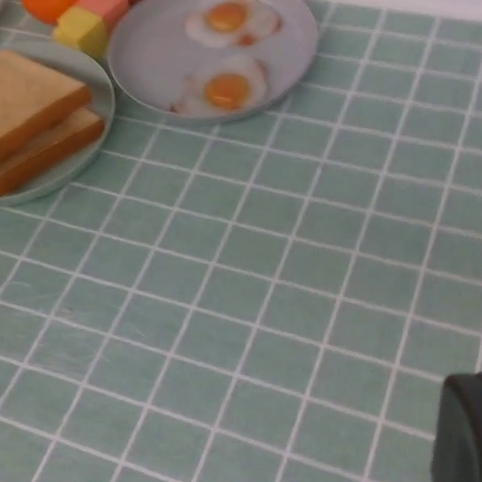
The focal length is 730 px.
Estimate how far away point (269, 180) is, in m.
0.59
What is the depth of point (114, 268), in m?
0.56
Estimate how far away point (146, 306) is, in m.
0.53
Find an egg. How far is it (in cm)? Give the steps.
Position in the image: (232, 20)
Endpoints: (185, 21), (281, 21)
Apparent span = 281 − 185 = 96 px
Actual span ≈ 9.0 cm
Depth = focal length × actual span ÷ apparent span = 730 × 9.0 ÷ 96 = 68.4 cm
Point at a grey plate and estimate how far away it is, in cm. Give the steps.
Position in the image: (152, 53)
Endpoints: (109, 49), (316, 49)
Apparent span = 316 − 109 = 207 px
Actual span ≈ 18.7 cm
Depth = focal length × actual span ÷ apparent span = 730 × 18.7 ÷ 207 = 65.9 cm
